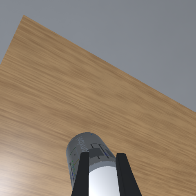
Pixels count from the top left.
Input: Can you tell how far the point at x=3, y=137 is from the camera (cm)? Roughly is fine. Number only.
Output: 25
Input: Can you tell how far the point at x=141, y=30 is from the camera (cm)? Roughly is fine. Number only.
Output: 29
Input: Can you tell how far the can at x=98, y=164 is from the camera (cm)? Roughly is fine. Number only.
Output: 19
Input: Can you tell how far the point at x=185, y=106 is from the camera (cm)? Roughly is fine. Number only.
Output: 35
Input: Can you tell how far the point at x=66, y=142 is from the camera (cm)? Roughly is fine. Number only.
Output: 28
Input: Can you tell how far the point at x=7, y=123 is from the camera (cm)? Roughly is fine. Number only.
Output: 25
